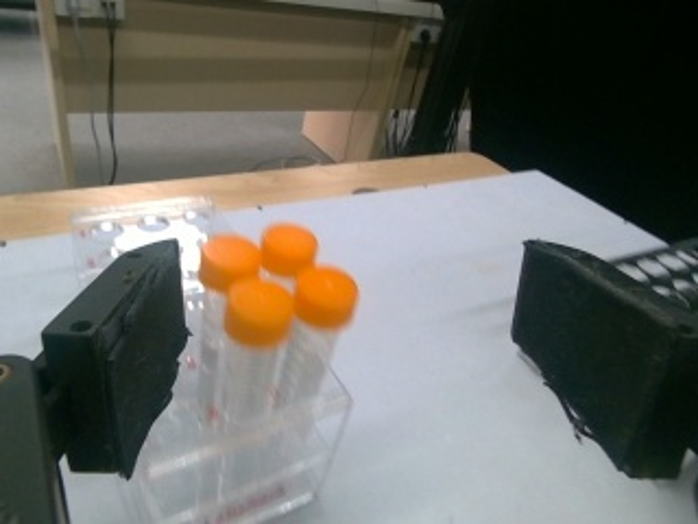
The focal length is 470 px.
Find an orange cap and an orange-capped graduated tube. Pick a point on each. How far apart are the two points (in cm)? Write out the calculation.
Orange cap: pixel (258, 313), depth ≈ 13.7 cm
Orange-capped graduated tube: pixel (326, 287), depth ≈ 15.1 cm
Offset in the image plane ≈ 2.1 cm
Depth offset = 15.1 - 13.7 = 1.4 cm
Distance = √(offset in the image plane² + depth offset²) = √(2.1² + 1.4²) = 2.5 cm
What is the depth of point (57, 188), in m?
1.650
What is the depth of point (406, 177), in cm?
56.7
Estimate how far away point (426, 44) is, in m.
1.721
